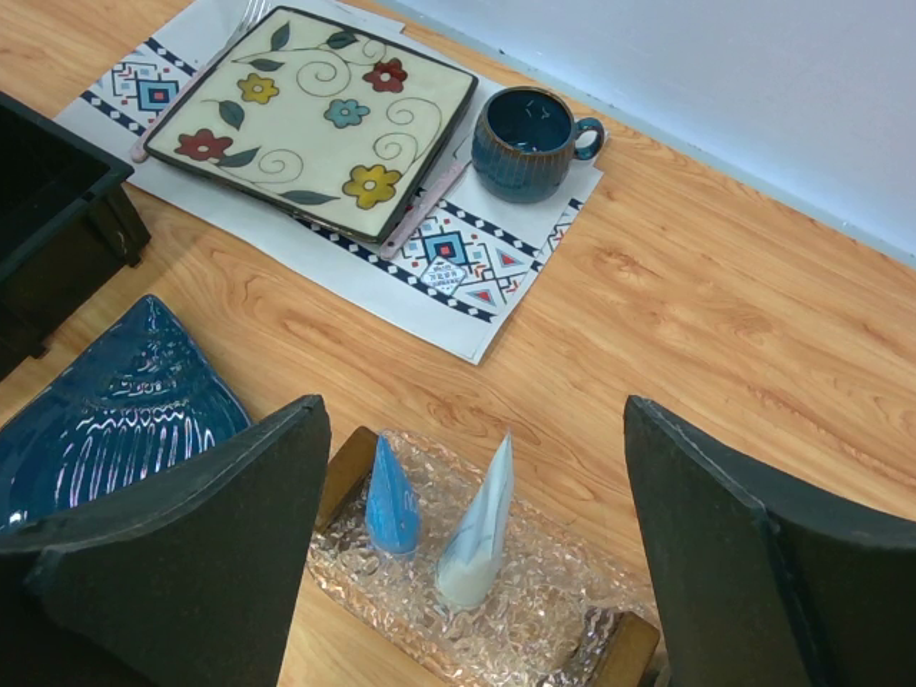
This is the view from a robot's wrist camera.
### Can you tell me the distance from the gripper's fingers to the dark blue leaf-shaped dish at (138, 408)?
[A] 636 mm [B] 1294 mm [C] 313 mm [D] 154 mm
C

